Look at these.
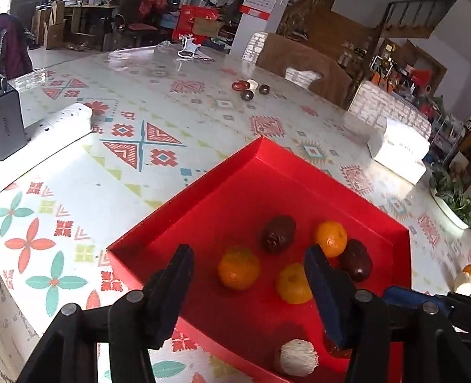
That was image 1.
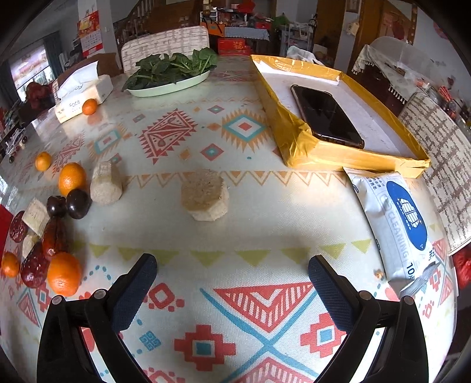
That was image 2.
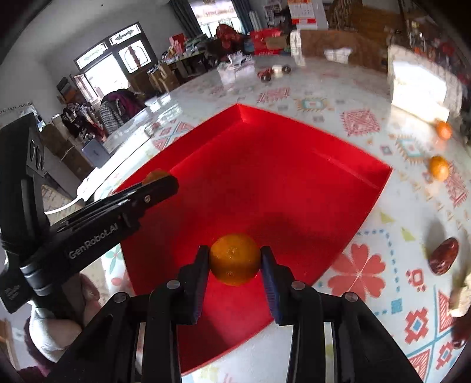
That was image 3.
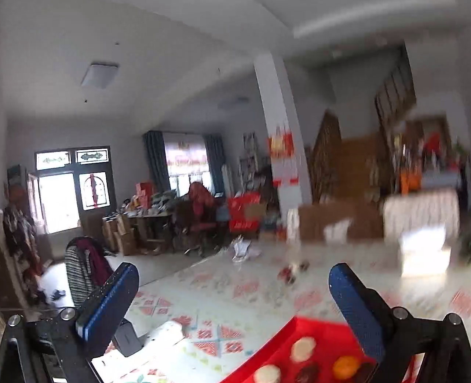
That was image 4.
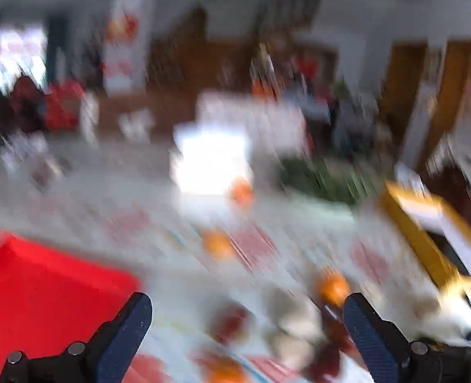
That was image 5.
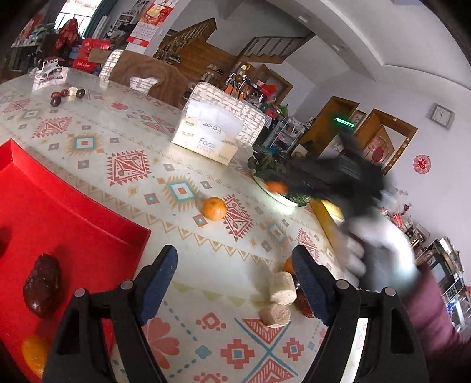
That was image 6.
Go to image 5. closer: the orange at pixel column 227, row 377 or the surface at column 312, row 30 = The orange at pixel column 227, row 377.
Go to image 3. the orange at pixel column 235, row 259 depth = 104 mm.
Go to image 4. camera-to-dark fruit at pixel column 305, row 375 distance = 217 mm.
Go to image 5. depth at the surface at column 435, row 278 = 298 mm.
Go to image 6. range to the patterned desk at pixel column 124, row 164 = 227 mm.
